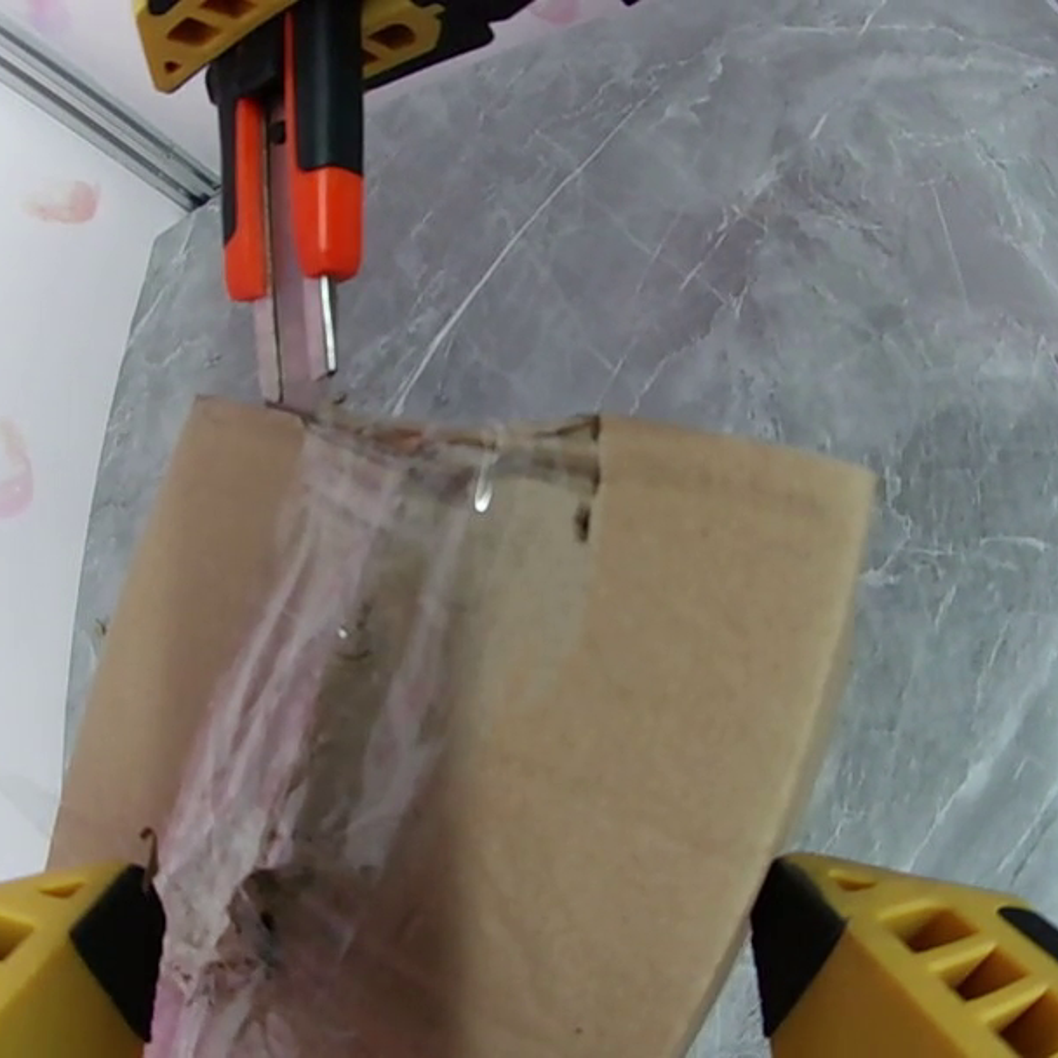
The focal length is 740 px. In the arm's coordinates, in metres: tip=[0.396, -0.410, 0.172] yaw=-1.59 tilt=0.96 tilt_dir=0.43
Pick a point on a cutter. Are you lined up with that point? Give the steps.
Cutter: at (307, 211)
Where the gripper would land if lowered vertically: (480, 904)
Error right in the picture ~ -0.021 m
Error up in the picture ~ 0.112 m
Picture right, in the arm's axes = (cos(yaw), sin(yaw)) = (cos(-1.59), sin(-1.59)) = (-0.019, -1.000)
Picture up, in the arm's axes = (-sin(yaw), cos(yaw)) = (1.000, -0.019)
Move = error right * picture right + error up * picture up = -0.021 * (-0.019, -1.000) + 0.112 * (1.000, -0.019) = (0.112, 0.019) m
New position = tip + move = (0.396, -0.410) + (0.112, 0.019) = (0.508, -0.391) m
Length of the move = sqrt(0.112**2 + 0.019**2) = 0.114 m
Lined up (within 0.02 m)? 0.114 >= 0.02, so no
